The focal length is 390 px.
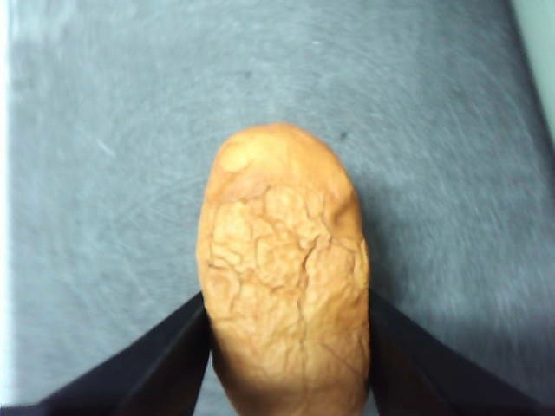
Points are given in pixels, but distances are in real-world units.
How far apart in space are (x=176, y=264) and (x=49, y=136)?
0.08 metres

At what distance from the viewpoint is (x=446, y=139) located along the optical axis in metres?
0.16

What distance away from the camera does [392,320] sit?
9.6 cm

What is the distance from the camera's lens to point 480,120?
0.16m

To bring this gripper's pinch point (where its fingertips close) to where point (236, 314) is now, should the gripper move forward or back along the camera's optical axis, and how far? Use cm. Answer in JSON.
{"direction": "back", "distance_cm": 2.8}

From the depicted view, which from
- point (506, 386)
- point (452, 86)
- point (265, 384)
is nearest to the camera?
point (506, 386)

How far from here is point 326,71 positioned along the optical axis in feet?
0.55

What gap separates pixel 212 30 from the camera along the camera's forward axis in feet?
0.58

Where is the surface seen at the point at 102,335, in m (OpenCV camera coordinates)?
(-0.069, 0.049, 0.150)

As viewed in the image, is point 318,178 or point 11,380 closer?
point 318,178

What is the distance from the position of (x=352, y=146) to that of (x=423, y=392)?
0.11 metres

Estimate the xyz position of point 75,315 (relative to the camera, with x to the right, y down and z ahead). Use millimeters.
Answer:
(-81, 42, 152)

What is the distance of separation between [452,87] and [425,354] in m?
0.12

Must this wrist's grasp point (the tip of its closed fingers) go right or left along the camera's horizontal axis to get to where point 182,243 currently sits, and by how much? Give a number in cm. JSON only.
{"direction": "left", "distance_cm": 4.2}

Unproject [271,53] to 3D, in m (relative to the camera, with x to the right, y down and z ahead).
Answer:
(-0.006, -0.067, 0.172)

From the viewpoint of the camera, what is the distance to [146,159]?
0.539 feet

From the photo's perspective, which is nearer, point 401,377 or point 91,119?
point 401,377

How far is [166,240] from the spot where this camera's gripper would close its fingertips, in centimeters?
6.1

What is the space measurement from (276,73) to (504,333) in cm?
13.6

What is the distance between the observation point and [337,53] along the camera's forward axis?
170mm

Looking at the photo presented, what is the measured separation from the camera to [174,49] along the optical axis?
0.572 ft

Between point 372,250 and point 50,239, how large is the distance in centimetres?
12.9

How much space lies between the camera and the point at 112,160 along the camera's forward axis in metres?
0.17

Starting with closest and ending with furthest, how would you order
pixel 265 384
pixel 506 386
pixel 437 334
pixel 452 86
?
1. pixel 506 386
2. pixel 265 384
3. pixel 437 334
4. pixel 452 86

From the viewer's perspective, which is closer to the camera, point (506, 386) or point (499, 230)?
point (506, 386)

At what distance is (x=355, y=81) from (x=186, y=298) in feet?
0.37

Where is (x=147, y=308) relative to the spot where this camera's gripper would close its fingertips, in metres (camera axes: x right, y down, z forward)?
(-0.054, 0.010, 0.028)
